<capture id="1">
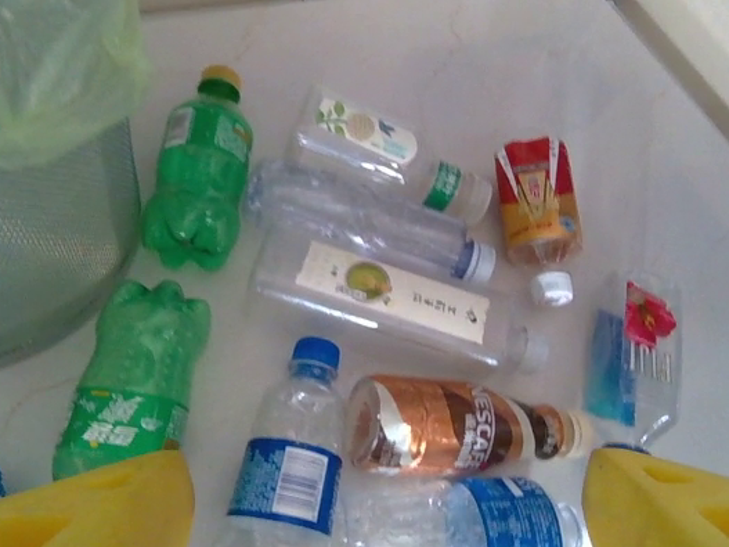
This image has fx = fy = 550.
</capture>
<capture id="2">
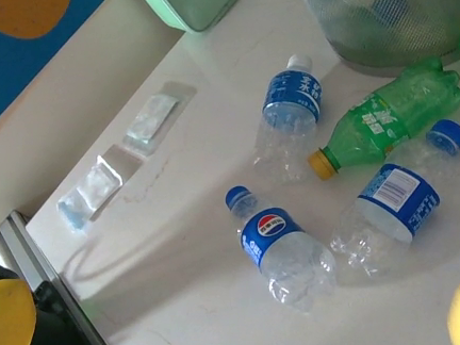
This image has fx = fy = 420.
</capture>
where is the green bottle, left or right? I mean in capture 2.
right
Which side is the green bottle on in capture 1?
left
